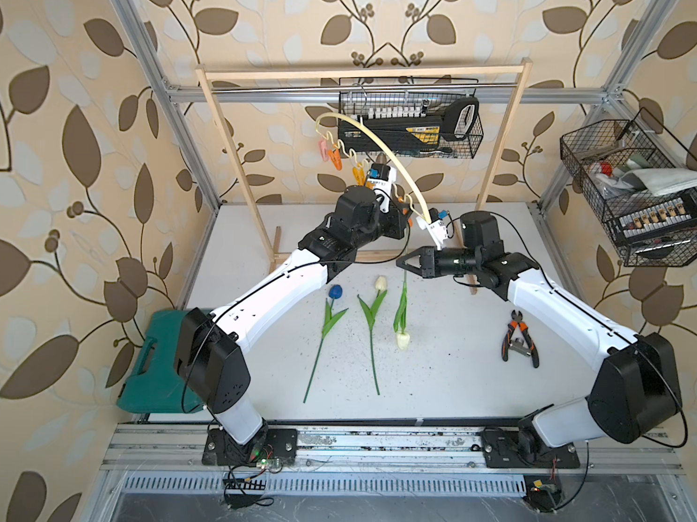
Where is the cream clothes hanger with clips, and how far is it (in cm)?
(405, 197), 71.0 cm
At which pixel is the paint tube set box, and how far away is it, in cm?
(682, 211), 66.0 cm
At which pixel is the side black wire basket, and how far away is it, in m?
(642, 185), 0.660 m
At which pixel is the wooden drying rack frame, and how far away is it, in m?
(525, 65), 0.625 m
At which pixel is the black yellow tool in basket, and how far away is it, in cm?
(431, 136), 84.7 cm
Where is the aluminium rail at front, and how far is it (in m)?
(133, 449), 0.766 m
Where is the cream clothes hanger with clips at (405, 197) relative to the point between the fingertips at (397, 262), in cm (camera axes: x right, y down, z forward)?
0.9, -14.0, -7.2
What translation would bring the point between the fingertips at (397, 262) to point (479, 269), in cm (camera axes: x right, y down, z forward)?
13.5, 0.2, -14.6
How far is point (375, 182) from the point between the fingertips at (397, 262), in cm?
20.6
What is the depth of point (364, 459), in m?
0.743
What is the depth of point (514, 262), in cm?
61.3
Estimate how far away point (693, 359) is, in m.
0.667
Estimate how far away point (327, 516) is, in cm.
68.4
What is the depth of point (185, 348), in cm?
46.2
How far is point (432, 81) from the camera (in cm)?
92.2
